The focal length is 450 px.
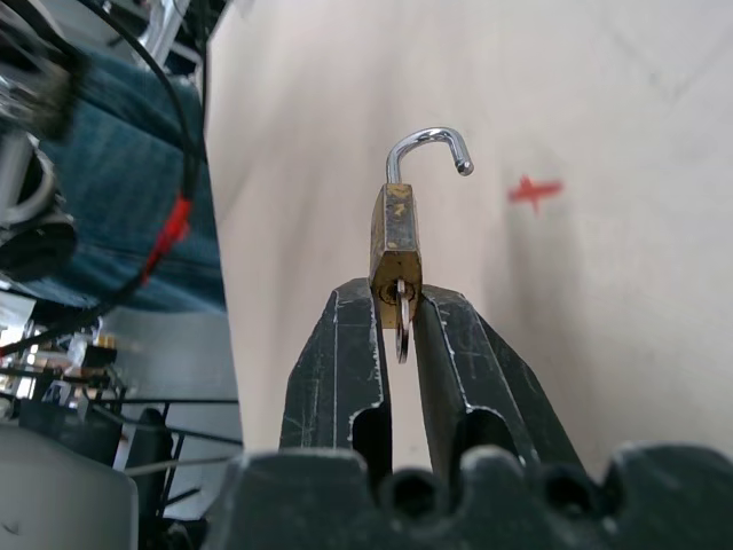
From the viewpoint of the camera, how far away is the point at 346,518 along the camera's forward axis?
4.5 cm

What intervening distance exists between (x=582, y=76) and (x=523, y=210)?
0.132 feet

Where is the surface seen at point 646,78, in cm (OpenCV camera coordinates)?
(7.0, -4.9, 11.0)

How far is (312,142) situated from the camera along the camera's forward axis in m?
0.251

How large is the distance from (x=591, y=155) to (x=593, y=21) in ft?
0.138

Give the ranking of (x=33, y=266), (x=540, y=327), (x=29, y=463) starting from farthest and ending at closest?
(x=33, y=266) → (x=29, y=463) → (x=540, y=327)

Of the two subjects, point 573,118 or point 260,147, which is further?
point 260,147

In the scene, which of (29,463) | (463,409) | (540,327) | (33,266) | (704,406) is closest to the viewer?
(463,409)

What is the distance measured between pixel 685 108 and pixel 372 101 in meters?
0.137

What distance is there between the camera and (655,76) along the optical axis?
108 mm

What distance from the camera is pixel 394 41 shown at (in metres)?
0.211

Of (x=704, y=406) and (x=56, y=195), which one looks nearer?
(x=704, y=406)

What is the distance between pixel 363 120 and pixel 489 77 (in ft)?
0.241

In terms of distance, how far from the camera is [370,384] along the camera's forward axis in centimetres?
6.2

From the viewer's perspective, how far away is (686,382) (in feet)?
0.290

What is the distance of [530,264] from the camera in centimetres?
12.5

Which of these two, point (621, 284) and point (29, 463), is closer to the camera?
point (621, 284)

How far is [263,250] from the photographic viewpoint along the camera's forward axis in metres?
0.266

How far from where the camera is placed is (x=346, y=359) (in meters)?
0.067

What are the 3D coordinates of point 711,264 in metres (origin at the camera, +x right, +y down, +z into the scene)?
(0.071, -0.002, 0.090)

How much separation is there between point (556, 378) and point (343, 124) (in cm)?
16.6

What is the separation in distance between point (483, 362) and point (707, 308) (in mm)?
55

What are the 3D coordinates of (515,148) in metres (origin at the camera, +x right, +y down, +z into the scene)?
(0.047, -0.039, 0.138)
